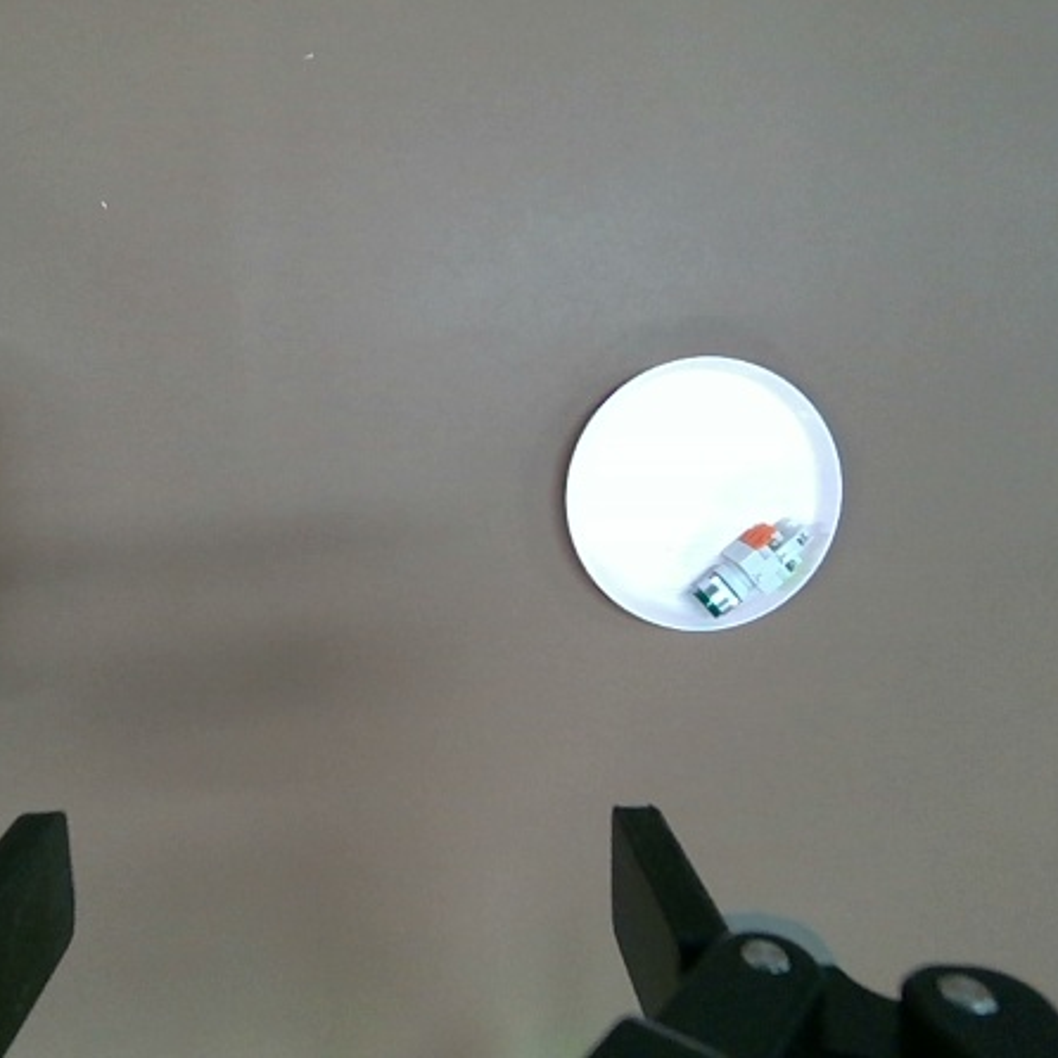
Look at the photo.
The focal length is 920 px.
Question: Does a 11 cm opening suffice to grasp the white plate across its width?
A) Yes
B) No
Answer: B) No

